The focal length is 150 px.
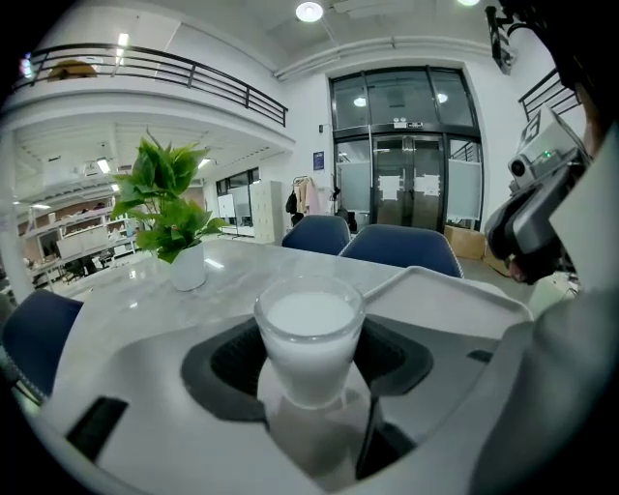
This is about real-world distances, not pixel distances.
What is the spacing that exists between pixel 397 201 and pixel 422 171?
2.915 ft

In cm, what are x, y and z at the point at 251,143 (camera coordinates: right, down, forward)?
(-133.4, -235.3, 288.9)

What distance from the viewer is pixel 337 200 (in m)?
3.340

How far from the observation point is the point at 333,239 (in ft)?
2.500

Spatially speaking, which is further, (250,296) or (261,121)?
(261,121)

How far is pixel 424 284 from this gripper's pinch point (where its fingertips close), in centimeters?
24.8

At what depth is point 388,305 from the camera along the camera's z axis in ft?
0.635

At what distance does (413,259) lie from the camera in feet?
1.280

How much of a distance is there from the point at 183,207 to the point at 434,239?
2.173ft

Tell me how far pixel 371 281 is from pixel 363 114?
165.99 inches

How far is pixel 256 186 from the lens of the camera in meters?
3.850

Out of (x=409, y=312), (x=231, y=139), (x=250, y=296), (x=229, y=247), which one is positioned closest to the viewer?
(x=409, y=312)

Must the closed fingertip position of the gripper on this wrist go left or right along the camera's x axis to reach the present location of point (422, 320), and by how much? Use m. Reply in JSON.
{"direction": "right", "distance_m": 0.146}

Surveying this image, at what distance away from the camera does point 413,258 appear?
39.1 centimetres

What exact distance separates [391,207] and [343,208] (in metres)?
1.119

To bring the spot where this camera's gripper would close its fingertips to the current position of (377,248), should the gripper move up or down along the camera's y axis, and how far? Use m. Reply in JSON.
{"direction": "up", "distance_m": 0.038}

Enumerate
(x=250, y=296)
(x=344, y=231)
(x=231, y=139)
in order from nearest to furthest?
(x=250, y=296)
(x=344, y=231)
(x=231, y=139)

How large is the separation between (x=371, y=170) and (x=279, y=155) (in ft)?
8.425

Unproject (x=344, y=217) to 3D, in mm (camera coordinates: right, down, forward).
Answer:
(841, -644, 3364)

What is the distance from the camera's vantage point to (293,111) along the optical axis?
3.175m

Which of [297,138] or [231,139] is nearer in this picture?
[231,139]

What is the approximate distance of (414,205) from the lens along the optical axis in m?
2.807

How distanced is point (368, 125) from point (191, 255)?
4.063m

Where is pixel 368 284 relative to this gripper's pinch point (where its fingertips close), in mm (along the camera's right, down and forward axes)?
(116, 32, 180)

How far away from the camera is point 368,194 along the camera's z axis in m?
3.244

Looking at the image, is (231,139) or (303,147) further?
(303,147)

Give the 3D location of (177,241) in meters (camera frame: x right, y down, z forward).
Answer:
(-0.251, -0.006, 0.224)
